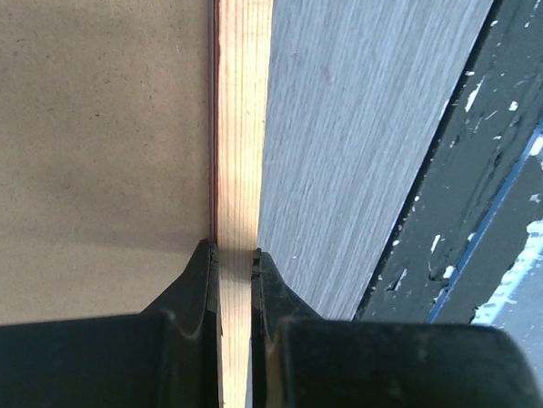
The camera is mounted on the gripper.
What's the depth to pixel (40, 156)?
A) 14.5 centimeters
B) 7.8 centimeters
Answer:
A
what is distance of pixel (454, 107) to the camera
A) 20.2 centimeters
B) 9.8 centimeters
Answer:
A
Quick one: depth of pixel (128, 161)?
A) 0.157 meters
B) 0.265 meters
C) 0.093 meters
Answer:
A
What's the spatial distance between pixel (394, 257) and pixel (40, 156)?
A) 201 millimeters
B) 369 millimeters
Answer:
A
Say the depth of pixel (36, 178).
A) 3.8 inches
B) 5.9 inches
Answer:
B
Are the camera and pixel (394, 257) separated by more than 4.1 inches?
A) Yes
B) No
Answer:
A
